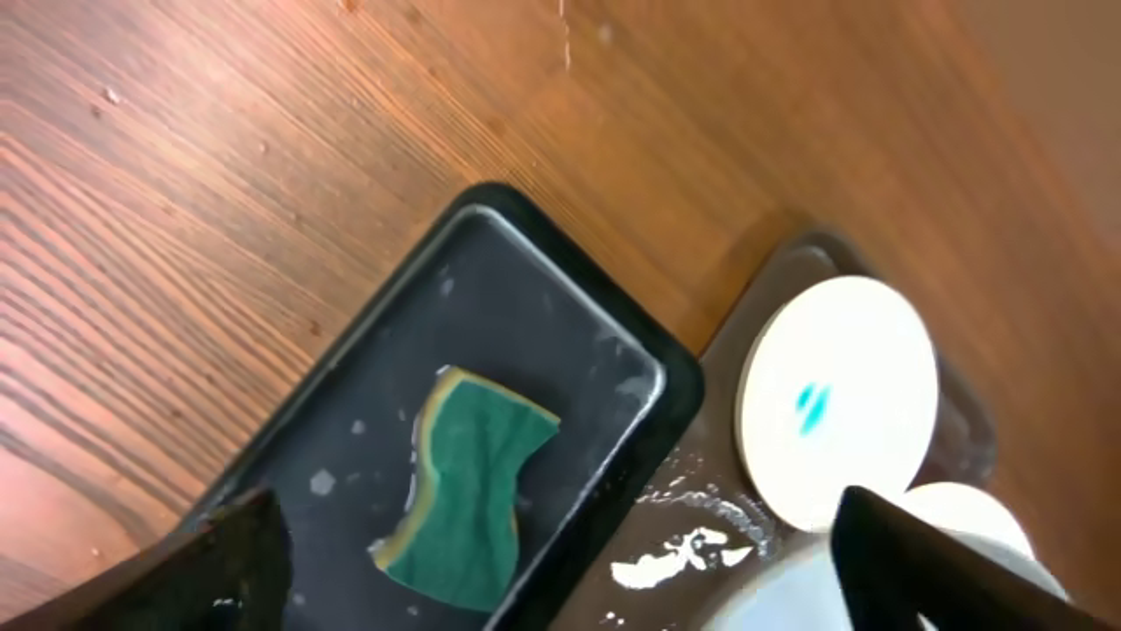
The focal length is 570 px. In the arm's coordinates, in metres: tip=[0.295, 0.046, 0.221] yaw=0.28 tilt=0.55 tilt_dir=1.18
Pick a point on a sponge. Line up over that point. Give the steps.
Sponge: pixel (449, 553)
Where the gripper would land: (410, 363)
Offset right in the image ≈ 0.016 m
Offset up in the image ≈ -0.098 m
Image right, in the arm's axes = (cos(yaw), sin(yaw)) = (cos(0.28), sin(0.28)) = (0.961, 0.276)
Image up, in the arm's axes = (-sin(yaw), cos(yaw)) = (-0.276, 0.961)
Move = offset right × image right + offset up × image up = 0.016 × (0.961, 0.276) + (-0.098) × (-0.276, 0.961) = (0.042, -0.090) m
New position = tip + move = (0.295, 0.046) + (0.042, -0.090) = (0.337, -0.044) m
Distance to move = √(0.042² + (-0.090)²) = 0.099 m
Lined up already (within 0.02 m)? 0.099 ≥ 0.02, so no
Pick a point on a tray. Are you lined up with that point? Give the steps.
Tray: pixel (500, 305)
Where the gripper would land: (410, 363)
Offset right in the image ≈ 0.051 m
Offset up in the image ≈ 0.031 m
Image right, in the arm's axes = (cos(yaw), sin(yaw)) = (cos(0.28), sin(0.28)) = (0.961, 0.276)
Image up, in the arm's axes = (-sin(yaw), cos(yaw)) = (-0.276, 0.961)
Move = offset right × image right + offset up × image up = 0.051 × (0.961, 0.276) + 0.031 × (-0.276, 0.961) = (0.040, 0.044) m
New position = tip + move = (0.295, 0.046) + (0.040, 0.044) = (0.335, 0.090) m
Distance to move = √(0.040² + 0.044²) = 0.059 m
Lined up (within 0.02 m)? 0.059 ≥ 0.02, so no
